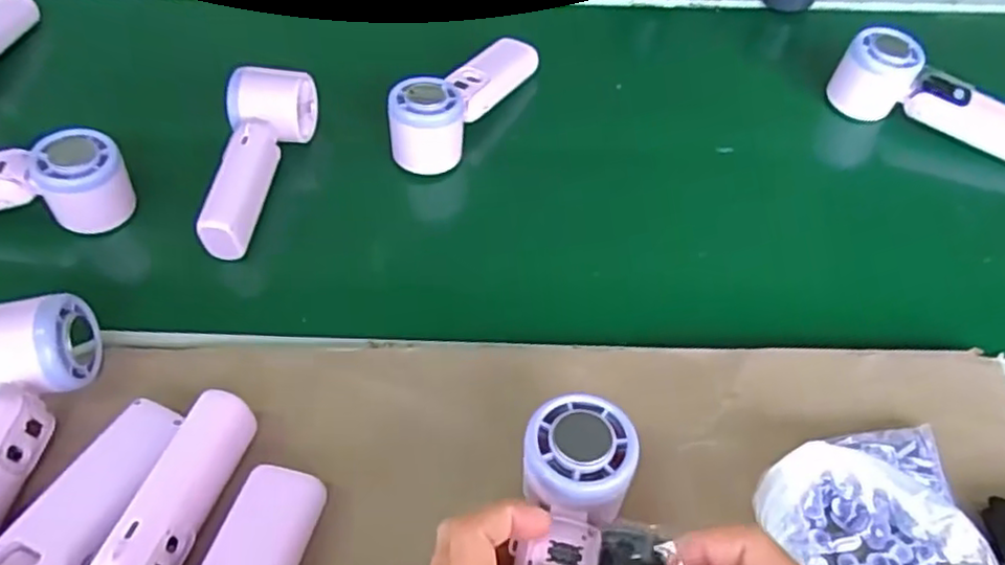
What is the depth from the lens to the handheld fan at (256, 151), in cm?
50.9
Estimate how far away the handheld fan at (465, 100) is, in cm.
56.0
